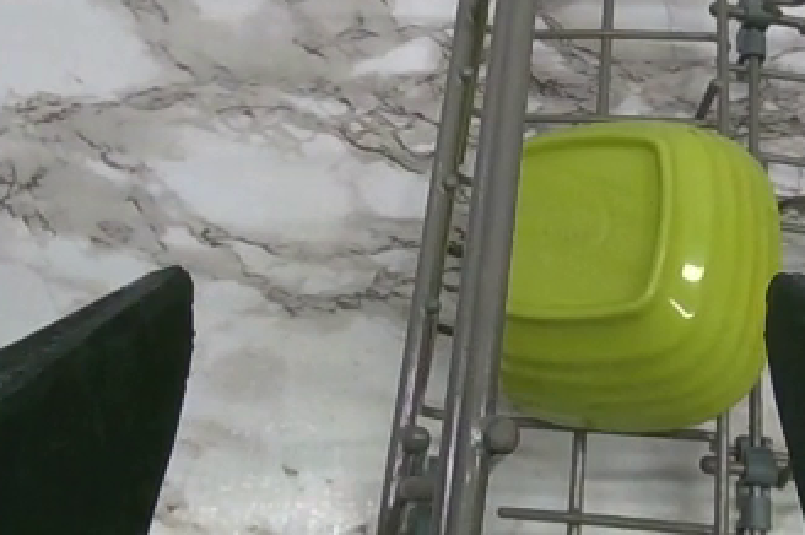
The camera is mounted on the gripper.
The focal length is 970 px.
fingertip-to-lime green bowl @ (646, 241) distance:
136 mm
